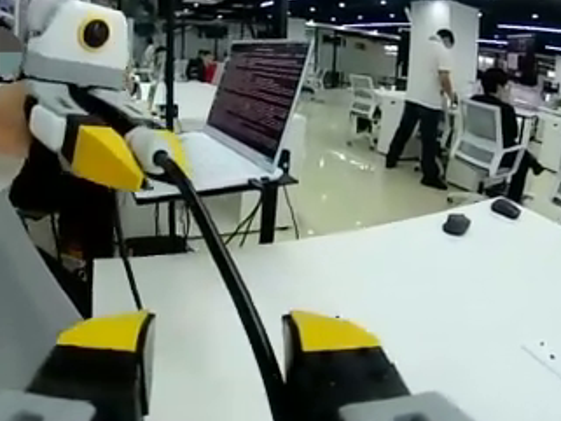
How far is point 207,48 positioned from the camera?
14.514ft

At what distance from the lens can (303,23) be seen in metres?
5.08

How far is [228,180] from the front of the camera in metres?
0.62

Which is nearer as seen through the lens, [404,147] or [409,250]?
[409,250]

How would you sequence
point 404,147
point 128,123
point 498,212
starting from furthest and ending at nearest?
point 404,147 → point 498,212 → point 128,123

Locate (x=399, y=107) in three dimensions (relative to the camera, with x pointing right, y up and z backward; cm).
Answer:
(135.8, 110.0, -386.6)

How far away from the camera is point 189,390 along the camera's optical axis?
15.07 inches

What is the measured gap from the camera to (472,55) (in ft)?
16.96

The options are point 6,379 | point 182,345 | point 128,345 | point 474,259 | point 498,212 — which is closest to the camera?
point 128,345

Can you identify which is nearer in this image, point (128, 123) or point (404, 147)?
point (128, 123)

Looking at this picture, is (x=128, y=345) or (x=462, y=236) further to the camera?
(x=462, y=236)

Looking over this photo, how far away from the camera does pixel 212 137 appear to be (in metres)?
0.85

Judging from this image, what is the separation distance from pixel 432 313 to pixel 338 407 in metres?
0.55

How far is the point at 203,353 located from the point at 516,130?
277.4 cm

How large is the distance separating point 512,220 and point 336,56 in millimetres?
5062

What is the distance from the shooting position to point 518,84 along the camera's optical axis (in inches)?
114.49

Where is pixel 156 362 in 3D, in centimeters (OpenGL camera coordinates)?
(-14.5, -19.5, -41.4)

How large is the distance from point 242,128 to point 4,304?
1.856ft

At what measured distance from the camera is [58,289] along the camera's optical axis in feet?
1.33

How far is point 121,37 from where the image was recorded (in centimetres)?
23.6

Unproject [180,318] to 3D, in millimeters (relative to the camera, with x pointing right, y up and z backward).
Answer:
(-136, -158, -497)

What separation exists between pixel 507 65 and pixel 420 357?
3590mm

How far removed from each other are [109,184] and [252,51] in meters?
0.66
